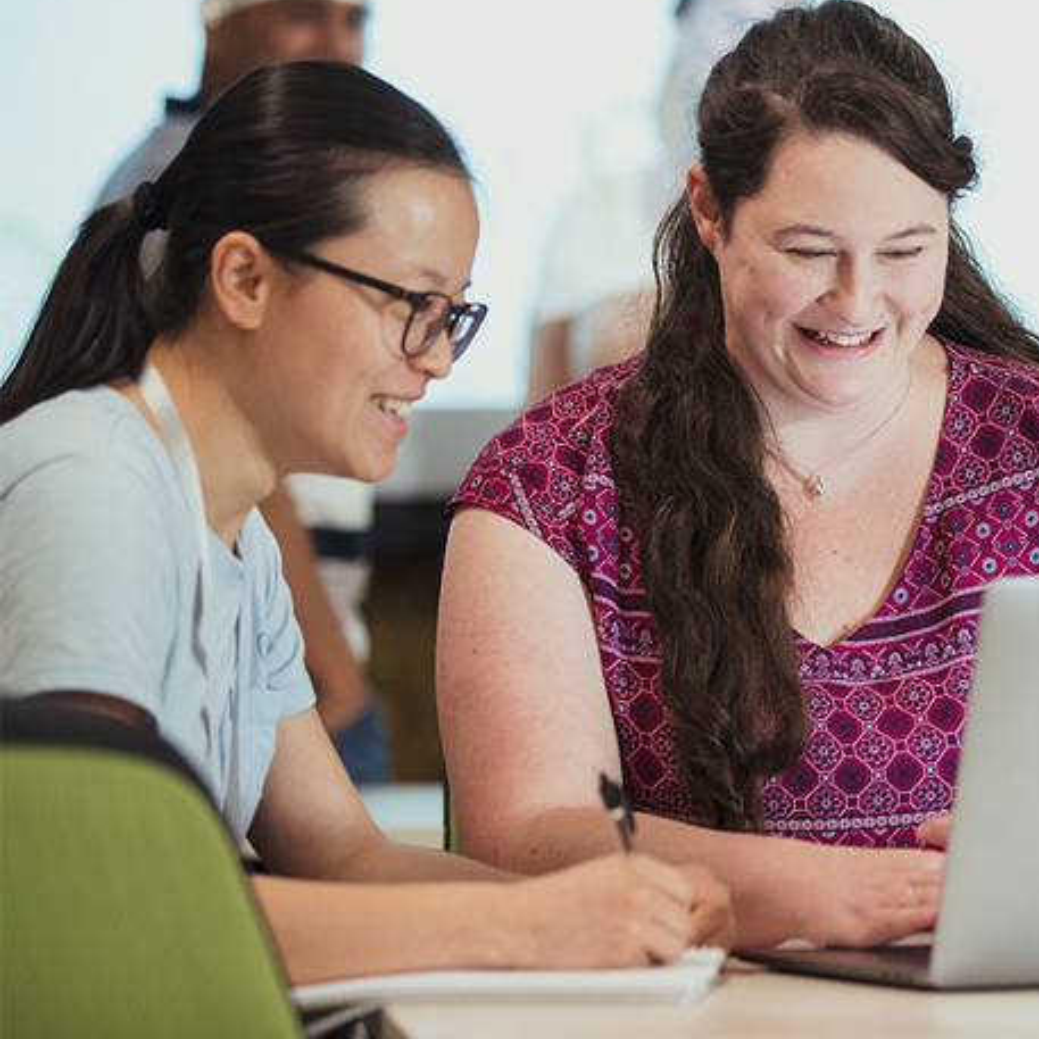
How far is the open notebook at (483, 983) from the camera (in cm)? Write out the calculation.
Opposite edges: (300, 1008), (722, 970)
Actual size ~ 20.0 cm
Size in pixels = sqrt((722 - 300)**2 + (1008 - 970)**2) = 424 px
Focal length ~ 3960 px
Distance = focal length * actual size / size in pixels = 3960 * 20.0 / 424 = 186.8 cm
